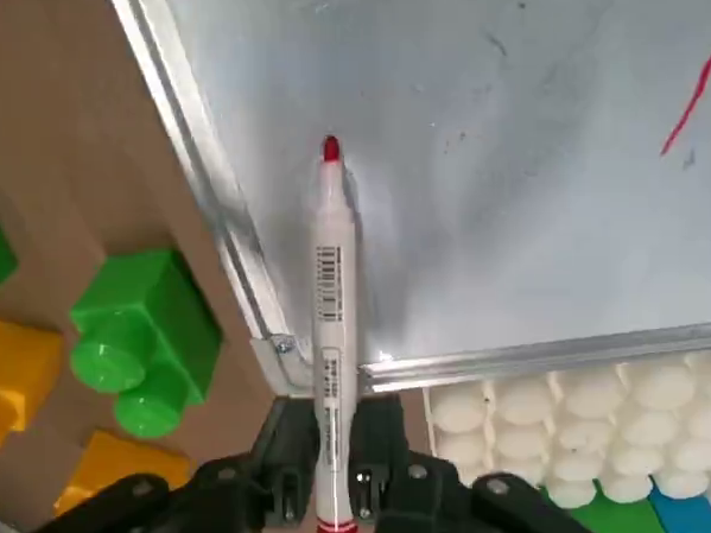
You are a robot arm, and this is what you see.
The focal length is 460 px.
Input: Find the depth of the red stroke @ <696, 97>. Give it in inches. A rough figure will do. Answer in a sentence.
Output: I'd estimate 5 in.
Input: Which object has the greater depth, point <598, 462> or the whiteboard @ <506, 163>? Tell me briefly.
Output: Farther: point <598, 462>
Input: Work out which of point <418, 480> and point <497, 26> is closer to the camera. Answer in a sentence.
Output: Point <418, 480> is nearer the lens.
